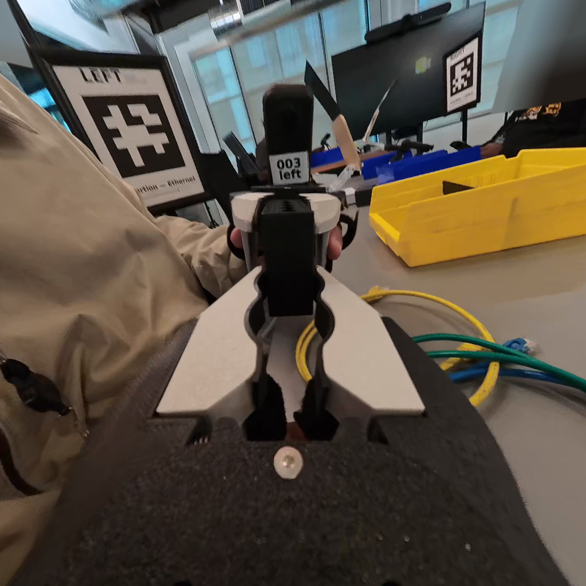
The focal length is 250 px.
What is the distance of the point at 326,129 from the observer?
425.0 cm

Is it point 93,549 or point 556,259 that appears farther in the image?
point 556,259

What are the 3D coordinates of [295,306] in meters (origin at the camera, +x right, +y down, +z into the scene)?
(0.001, 0.007, 0.125)

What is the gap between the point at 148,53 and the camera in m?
3.586

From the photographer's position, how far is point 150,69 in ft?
1.793

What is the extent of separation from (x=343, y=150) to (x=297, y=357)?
4.237 ft

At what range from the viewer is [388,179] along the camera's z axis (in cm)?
90.9

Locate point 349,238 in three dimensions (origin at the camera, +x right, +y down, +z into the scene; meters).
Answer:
(0.048, -0.047, 0.211)

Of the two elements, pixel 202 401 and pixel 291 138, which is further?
pixel 291 138

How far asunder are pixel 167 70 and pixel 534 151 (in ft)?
2.547

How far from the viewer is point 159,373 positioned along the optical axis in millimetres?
72

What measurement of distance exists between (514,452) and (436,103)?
13.712 ft

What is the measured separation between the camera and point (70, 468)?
216mm

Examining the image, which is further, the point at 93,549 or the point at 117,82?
the point at 117,82

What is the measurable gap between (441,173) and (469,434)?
571mm

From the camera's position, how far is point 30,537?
0.171 metres

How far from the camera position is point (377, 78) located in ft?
10.047

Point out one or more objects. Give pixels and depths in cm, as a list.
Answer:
- yellow bin (475, 215): 33.9 cm
